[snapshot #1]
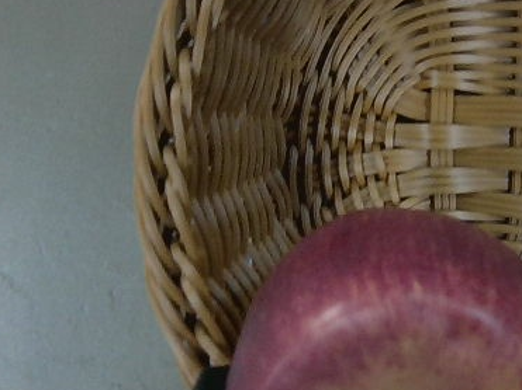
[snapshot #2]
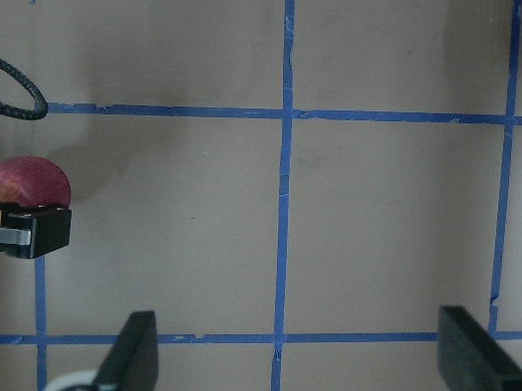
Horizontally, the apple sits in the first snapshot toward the right.
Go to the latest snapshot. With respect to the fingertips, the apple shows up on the left side of the frame.
